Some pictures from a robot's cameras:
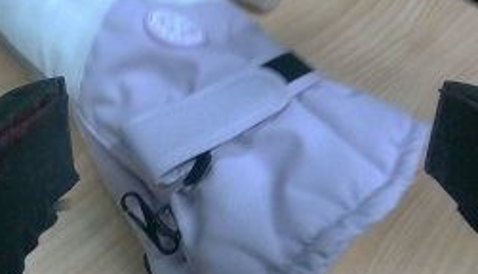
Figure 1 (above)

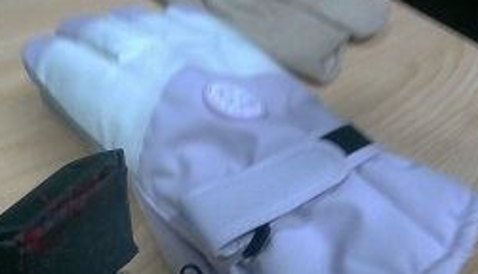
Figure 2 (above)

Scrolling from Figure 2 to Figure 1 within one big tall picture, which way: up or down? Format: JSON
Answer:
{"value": "down"}
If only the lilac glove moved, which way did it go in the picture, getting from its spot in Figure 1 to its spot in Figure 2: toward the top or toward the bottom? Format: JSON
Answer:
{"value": "toward the bottom"}
